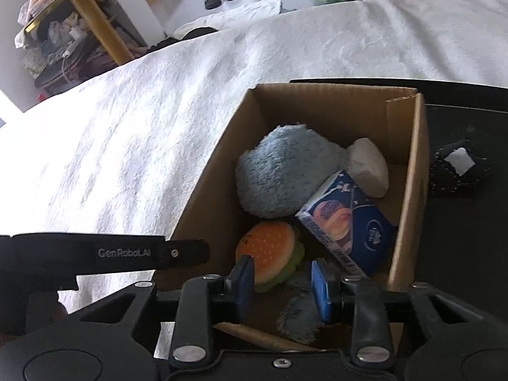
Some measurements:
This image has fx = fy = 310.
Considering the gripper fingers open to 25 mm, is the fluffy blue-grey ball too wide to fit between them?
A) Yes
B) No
A
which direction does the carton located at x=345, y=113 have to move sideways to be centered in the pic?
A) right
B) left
B
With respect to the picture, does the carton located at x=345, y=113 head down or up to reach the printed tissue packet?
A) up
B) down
B
